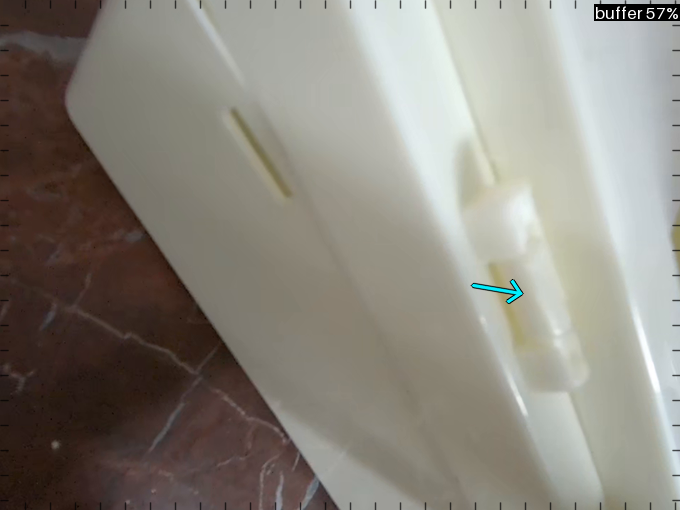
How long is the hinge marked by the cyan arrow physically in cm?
about 3.3 centimeters
